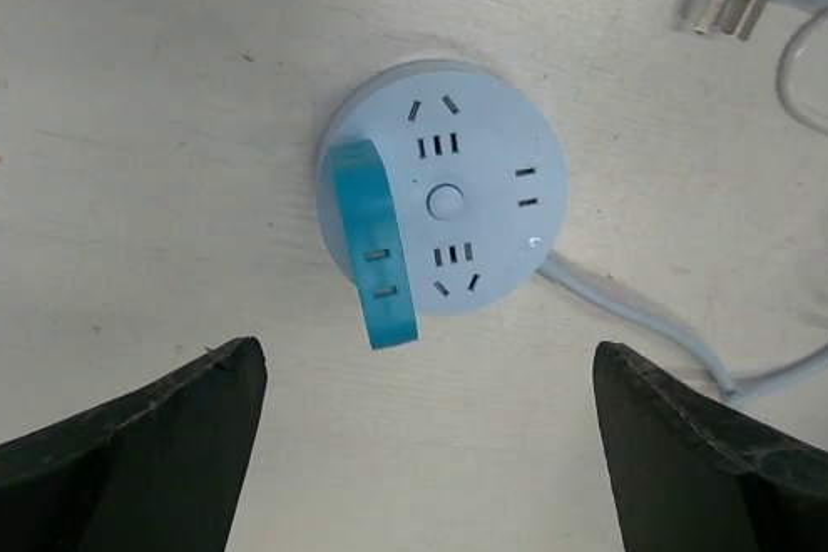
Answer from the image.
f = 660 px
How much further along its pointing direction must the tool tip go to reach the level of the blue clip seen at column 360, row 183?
6.7 centimetres
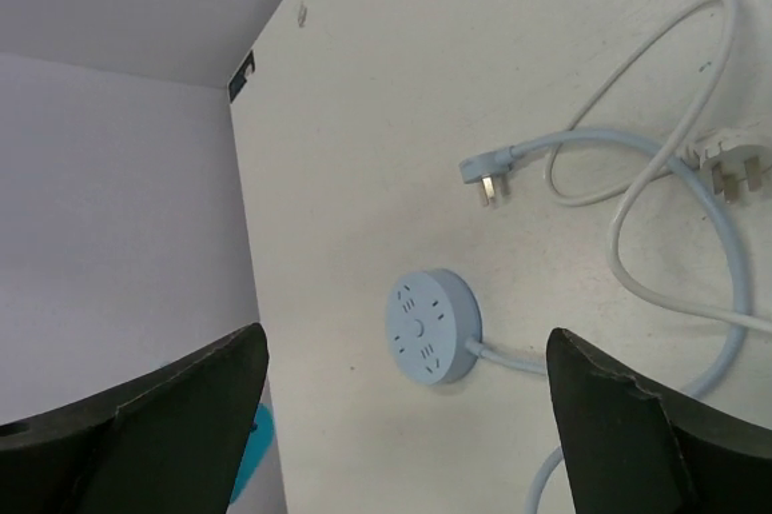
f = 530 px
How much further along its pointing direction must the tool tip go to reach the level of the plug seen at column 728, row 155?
13.5 centimetres
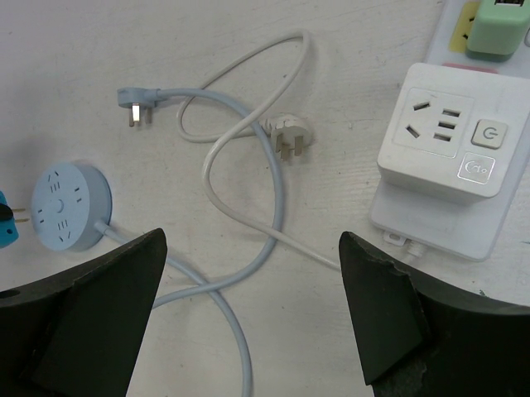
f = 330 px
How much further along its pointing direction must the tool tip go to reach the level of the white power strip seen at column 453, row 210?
4.6 centimetres
